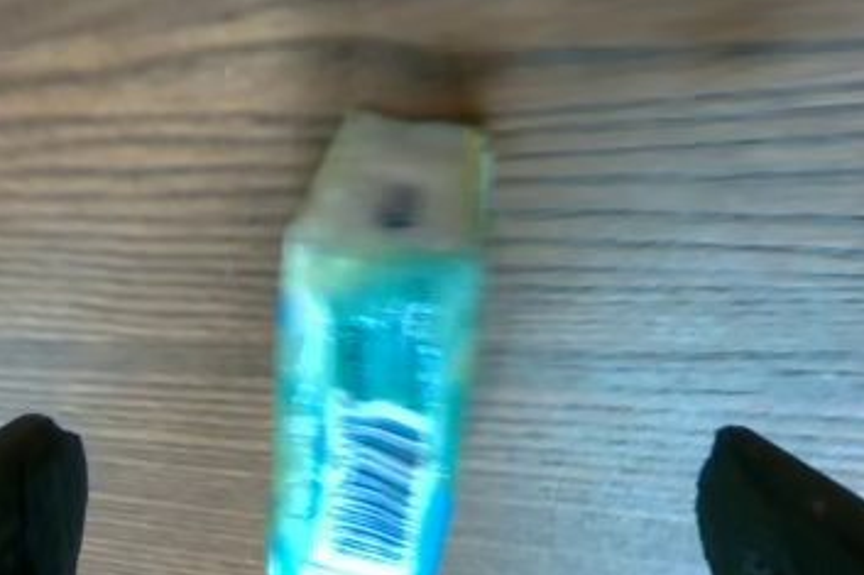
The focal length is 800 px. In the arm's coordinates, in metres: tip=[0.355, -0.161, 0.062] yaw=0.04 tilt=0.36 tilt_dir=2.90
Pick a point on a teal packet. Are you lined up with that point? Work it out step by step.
Teal packet: pixel (385, 238)
Spot straight below the gripper: (430, 363)
Error right in the image ≈ -0.008 m
Error up in the image ≈ 0.017 m
Image right, in the arm's axes = (cos(yaw), sin(yaw)) = (cos(0.04), sin(0.04)) = (0.999, 0.040)
Image up, in the arm's axes = (-sin(yaw), cos(yaw)) = (-0.040, 0.999)
Move = error right × image right + error up × image up = -0.008 × (0.999, 0.040) + 0.017 × (-0.040, 0.999) = (-0.009, 0.017) m
Goal = tip + move = (0.355, -0.161) + (-0.009, 0.017) = (0.346, -0.144) m
Length of the move = √((-0.009)² + 0.017²) = 0.019 m
Lined up (within 0.02 m)? 0.019 < 0.02, so yes
